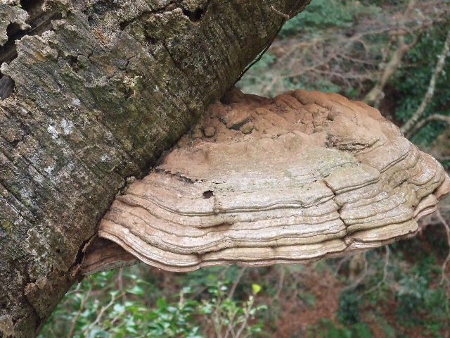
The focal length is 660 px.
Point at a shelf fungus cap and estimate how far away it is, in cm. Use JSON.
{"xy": [278, 185], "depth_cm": 54.7}
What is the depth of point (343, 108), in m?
0.610
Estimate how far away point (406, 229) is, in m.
0.544
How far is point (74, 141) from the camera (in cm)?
51.1
